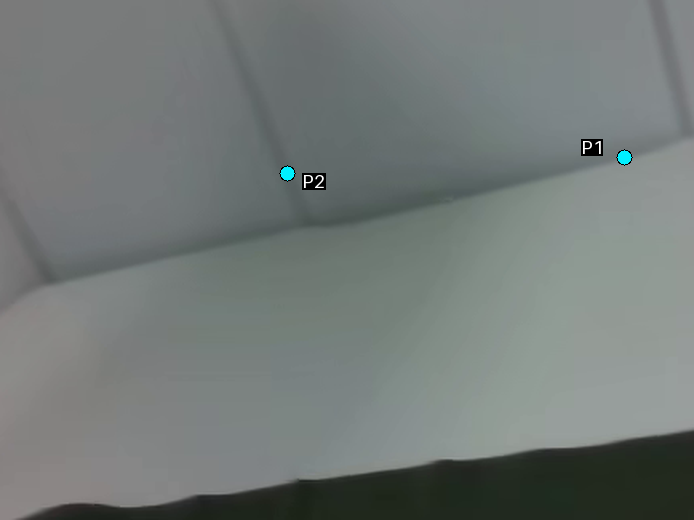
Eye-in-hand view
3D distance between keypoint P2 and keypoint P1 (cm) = 33.9
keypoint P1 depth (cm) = 90.1
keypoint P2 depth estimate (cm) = 101.4
